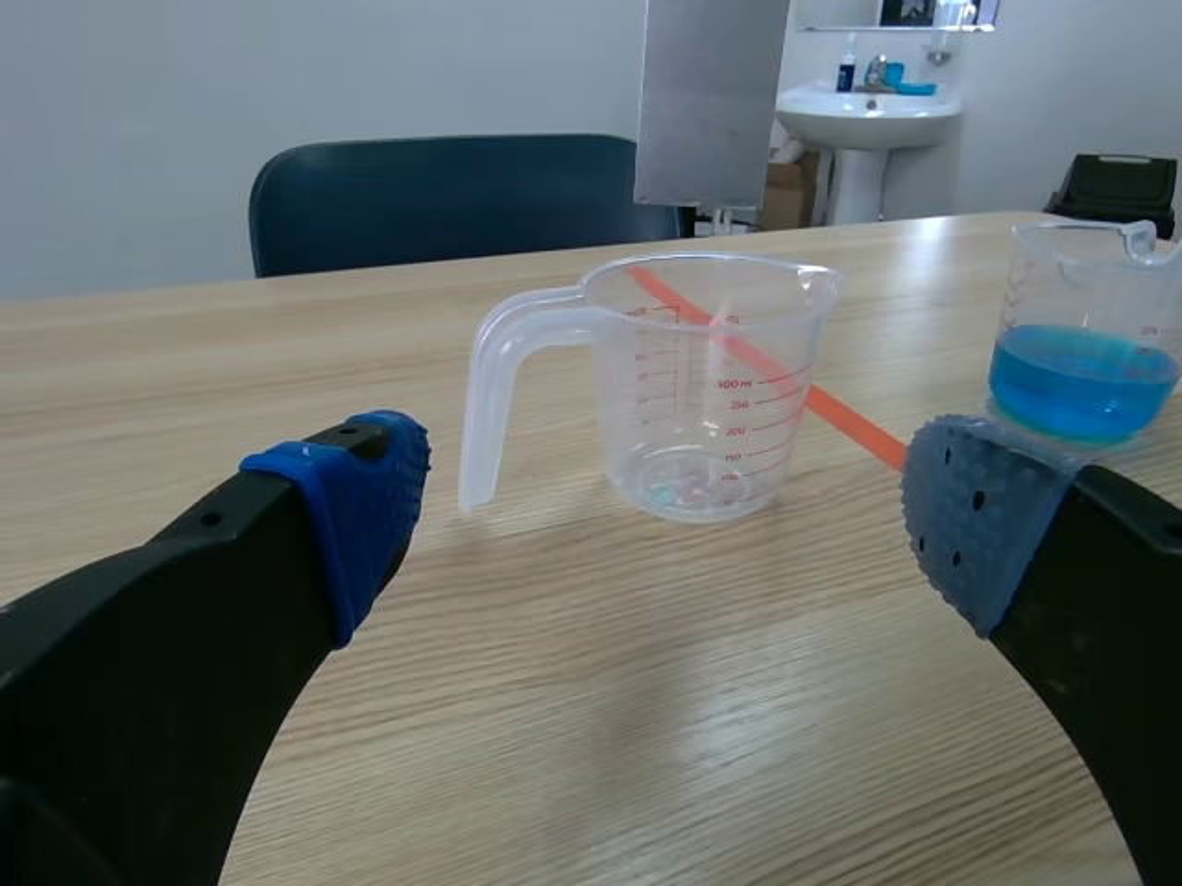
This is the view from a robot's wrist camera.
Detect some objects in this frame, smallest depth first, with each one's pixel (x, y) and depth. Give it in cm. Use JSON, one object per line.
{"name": "clear plastic measuring cup", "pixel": [704, 362], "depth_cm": 24.4}
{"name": "clear plastic measuring cup", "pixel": [1088, 344], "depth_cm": 32.3}
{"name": "blue liquid", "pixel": [1064, 381], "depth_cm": 33.2}
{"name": "red tape strip", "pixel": [872, 438], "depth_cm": 35.3}
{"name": "dark blue chair", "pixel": [325, 207], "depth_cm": 68.1}
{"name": "black plastic bin", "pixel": [1114, 189], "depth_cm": 232.4}
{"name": "white pedestal sink", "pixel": [861, 130], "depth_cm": 239.5}
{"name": "metal faucet", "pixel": [876, 71], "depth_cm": 249.7}
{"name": "soap bottle", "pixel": [848, 61], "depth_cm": 249.8}
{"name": "cardboard box", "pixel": [791, 189], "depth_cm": 264.8}

